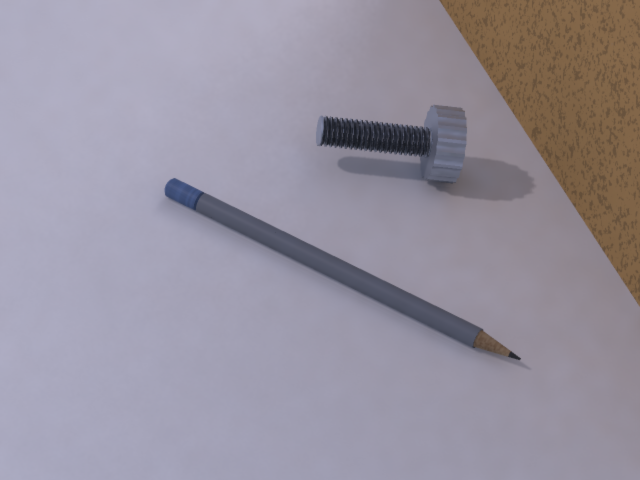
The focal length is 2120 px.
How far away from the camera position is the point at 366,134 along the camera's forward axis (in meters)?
0.79

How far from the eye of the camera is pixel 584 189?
80.1 centimetres

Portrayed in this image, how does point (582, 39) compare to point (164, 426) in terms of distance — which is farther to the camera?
point (582, 39)

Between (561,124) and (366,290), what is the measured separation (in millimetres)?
131

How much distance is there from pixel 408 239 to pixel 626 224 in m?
0.08

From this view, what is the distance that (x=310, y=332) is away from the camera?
713 millimetres

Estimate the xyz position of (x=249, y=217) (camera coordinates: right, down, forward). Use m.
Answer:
(-0.025, -0.008, 0.750)

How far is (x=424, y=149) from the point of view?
797mm

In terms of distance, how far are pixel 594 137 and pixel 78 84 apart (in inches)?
7.81

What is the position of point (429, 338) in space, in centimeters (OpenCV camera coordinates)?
(3.7, 3.4, 72.2)

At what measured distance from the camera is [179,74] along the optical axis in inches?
32.95

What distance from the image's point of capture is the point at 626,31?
0.77 m

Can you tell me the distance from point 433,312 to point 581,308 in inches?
2.44

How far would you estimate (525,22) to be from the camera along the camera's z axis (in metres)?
0.85

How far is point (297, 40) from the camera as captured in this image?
2.877 feet

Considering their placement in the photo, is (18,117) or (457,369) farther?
(18,117)

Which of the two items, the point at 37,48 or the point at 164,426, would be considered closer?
the point at 164,426
